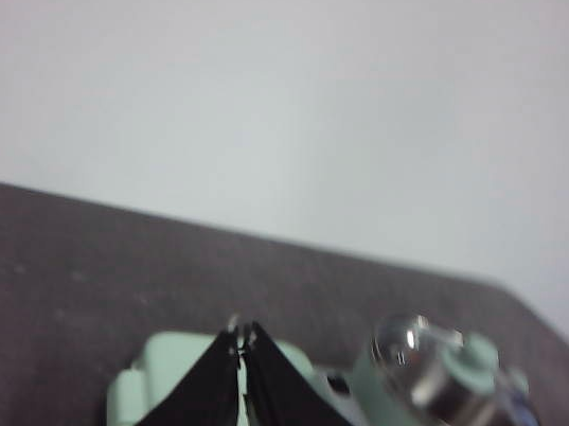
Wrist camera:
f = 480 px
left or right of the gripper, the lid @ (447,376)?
Right, that's it.

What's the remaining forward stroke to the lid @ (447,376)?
The lid @ (447,376) is 24.5 centimetres ahead.

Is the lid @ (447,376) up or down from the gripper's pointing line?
It's down.

